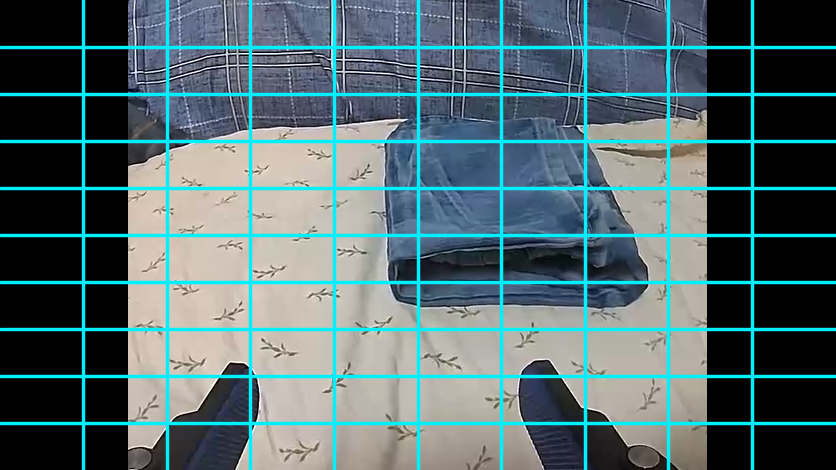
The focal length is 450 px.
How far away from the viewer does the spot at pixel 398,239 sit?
~38.7 cm

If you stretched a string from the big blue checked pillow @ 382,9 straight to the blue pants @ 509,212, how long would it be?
~40.6 cm

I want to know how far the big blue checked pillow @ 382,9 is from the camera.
~61.9 cm

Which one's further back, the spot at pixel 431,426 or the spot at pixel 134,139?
The spot at pixel 134,139

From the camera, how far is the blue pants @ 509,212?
~40.8 cm

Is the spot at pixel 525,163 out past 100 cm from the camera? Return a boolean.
False

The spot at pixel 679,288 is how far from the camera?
~40.0 cm

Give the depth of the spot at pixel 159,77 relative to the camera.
~60.1 cm

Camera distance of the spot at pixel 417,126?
~52.0 cm

